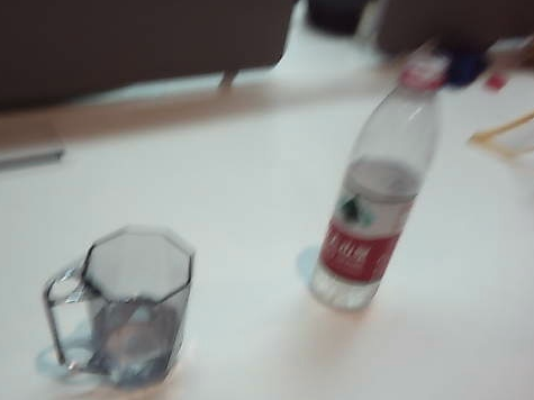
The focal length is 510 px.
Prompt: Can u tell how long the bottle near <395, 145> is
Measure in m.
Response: 0.231 meters

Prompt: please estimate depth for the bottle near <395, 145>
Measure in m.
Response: 0.394 meters

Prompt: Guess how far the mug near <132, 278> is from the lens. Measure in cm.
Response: 41.4 centimeters

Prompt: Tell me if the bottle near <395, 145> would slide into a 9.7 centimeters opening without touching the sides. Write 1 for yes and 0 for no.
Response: 1

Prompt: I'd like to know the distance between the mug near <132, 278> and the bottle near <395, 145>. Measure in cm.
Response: 23.1 centimeters

